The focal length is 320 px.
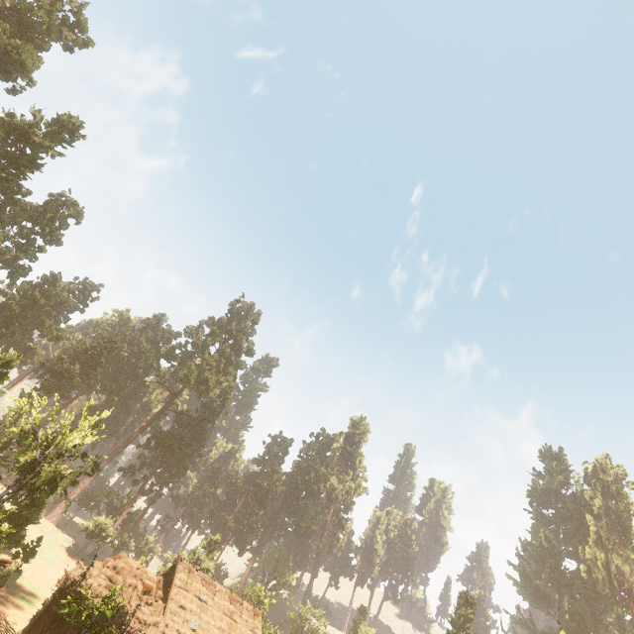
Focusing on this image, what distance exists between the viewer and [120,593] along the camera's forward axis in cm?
2381

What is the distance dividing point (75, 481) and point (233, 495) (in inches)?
2057

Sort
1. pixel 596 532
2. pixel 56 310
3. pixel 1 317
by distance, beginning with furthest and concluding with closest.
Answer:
pixel 596 532 > pixel 56 310 > pixel 1 317

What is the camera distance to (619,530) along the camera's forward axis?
221ft

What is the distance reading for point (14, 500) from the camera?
35.3 metres

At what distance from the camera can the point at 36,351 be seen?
67.6 m

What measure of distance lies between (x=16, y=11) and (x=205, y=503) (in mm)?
84953

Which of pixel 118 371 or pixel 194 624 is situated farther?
pixel 118 371

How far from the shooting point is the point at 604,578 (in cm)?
6562

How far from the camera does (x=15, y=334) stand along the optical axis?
50.0 meters

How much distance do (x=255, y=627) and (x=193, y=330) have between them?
47.6 m

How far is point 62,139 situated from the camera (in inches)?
1565

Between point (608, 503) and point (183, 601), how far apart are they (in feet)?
288

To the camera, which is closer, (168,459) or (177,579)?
(177,579)

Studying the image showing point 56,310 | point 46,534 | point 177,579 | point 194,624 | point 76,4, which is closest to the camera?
point 194,624

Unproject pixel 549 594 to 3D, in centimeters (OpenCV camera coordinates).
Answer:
(5336, 6382, 7281)

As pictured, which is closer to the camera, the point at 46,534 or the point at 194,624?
the point at 194,624

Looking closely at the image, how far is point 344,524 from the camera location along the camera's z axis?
73.9 meters

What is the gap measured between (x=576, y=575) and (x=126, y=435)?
339ft

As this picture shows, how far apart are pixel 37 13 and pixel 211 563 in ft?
227

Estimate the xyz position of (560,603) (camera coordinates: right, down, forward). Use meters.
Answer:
(52.07, 61.41, 67.88)

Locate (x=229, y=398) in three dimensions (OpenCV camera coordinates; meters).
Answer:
(-18.98, 17.69, 68.62)

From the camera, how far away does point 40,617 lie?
918 inches
